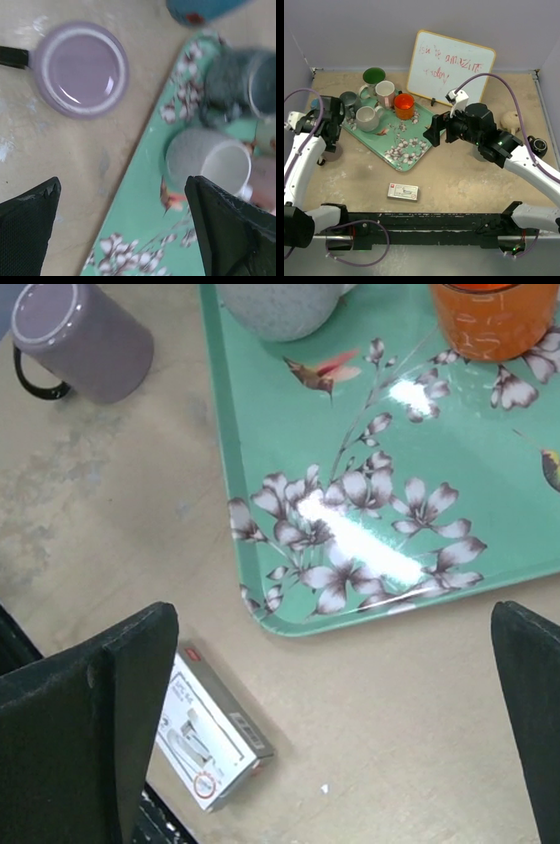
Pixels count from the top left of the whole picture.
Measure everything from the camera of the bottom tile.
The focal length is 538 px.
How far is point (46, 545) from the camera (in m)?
0.501
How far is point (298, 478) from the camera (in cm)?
42.5
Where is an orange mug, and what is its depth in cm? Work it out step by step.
Position in the image: (492, 301)
Edges: (436, 307), (555, 307)
Size in pixels = 555 − 436 = 119 px
True size ≈ 7.8 cm
Depth = focal length × true size ÷ size in pixels = 538 × 7.8 ÷ 119 = 35.3 cm
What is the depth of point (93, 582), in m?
0.473
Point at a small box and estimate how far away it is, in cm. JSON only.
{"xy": [207, 733], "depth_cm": 36.9}
